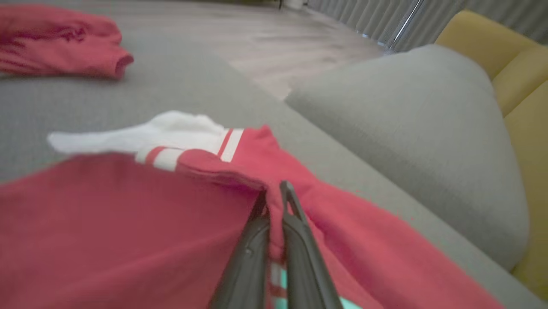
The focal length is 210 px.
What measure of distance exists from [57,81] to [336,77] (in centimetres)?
50.7

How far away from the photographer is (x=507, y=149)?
1.730ft

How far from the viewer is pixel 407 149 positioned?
0.39 m

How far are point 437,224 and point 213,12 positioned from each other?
226.1 centimetres

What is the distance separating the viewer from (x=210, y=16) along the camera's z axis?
5.634 feet

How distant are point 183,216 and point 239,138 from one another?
0.09m

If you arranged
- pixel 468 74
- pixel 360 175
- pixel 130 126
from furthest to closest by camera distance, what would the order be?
pixel 468 74 → pixel 360 175 → pixel 130 126

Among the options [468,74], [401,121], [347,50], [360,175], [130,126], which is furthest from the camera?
[347,50]

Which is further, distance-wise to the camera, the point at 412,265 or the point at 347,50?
the point at 347,50

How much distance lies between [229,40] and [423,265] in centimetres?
168.7

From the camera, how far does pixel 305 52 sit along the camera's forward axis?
5.661 ft

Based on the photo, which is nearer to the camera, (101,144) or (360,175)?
(101,144)

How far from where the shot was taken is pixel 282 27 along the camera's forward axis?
6.785 ft

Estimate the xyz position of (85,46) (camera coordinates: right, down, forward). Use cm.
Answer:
(-21.0, -13.9, 22.4)

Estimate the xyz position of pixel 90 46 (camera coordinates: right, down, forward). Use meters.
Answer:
(-0.205, -0.139, 0.225)

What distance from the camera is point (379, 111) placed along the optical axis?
0.44 metres

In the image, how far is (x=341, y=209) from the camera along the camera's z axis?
16.1 centimetres

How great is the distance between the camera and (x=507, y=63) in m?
1.66

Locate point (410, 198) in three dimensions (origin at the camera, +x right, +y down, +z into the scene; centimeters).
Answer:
(16.6, 3.2, 25.4)

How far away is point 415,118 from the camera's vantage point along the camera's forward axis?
1.459ft

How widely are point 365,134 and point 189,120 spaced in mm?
336

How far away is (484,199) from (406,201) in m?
0.24
